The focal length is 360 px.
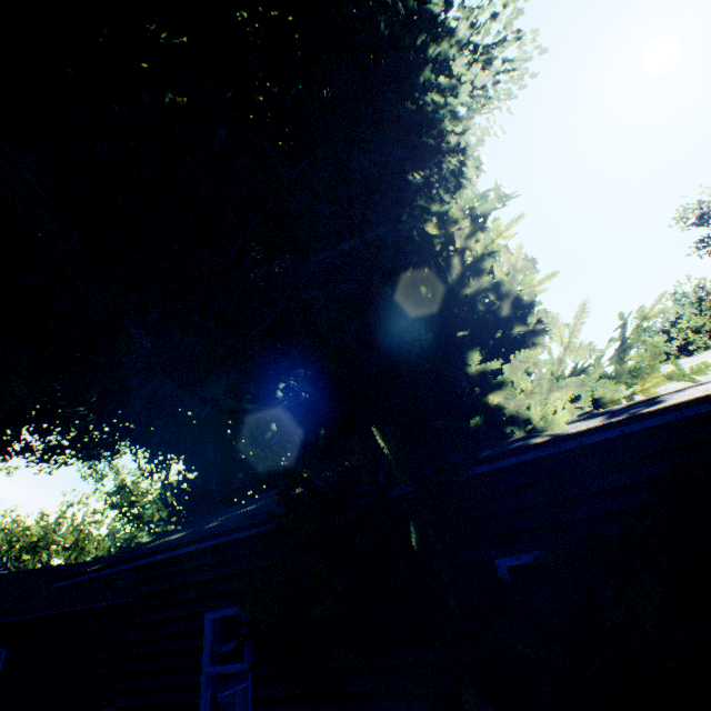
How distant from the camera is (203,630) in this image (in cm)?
601

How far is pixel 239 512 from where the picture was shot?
24.3 feet

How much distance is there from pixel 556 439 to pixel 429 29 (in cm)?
650

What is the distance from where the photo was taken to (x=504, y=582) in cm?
408

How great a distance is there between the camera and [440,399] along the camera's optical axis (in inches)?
216

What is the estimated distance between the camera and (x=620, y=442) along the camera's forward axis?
4.15 meters

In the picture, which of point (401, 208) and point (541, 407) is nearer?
point (541, 407)

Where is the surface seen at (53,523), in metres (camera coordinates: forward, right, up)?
(71.88, -60.98, -34.03)

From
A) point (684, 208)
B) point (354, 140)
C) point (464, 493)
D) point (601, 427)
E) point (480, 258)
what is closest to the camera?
point (601, 427)

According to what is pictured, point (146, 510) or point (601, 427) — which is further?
point (146, 510)

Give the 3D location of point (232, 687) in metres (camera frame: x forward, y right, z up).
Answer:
(8.06, -2.78, -7.52)

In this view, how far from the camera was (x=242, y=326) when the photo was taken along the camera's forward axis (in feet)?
19.6

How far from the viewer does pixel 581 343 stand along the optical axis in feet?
11.1

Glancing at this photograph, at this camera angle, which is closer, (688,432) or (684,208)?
(688,432)

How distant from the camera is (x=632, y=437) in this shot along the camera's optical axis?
163 inches

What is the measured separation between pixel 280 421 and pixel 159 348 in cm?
696

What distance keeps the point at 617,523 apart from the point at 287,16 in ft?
28.3

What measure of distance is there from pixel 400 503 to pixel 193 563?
4.68 metres

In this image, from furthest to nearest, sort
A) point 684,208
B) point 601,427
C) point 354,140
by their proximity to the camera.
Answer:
point 684,208 → point 354,140 → point 601,427

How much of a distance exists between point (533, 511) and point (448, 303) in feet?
9.99

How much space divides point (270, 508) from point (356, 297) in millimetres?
3910

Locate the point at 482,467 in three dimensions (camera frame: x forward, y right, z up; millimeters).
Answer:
(3791, 1356, -1191)

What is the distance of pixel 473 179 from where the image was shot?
245 inches
